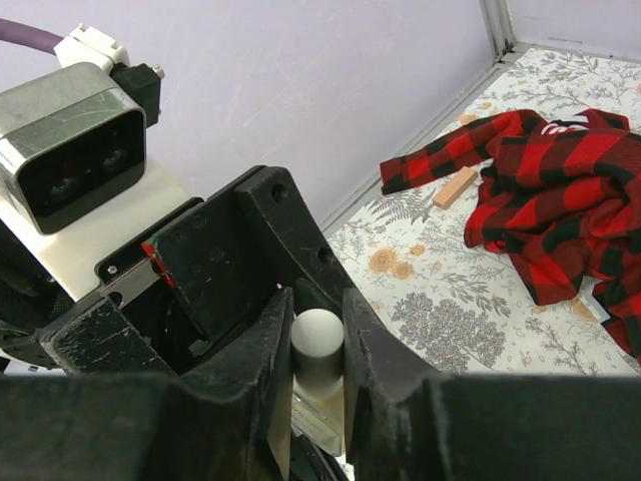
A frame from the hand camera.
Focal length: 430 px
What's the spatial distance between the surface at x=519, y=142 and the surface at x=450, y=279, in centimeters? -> 19.4 cm
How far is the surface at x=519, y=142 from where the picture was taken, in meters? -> 0.528 m
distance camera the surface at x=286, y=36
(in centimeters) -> 65.2 cm
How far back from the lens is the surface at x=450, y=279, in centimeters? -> 58.8 cm
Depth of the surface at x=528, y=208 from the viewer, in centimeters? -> 49.5 cm
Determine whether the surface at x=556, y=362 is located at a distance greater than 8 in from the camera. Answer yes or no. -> yes
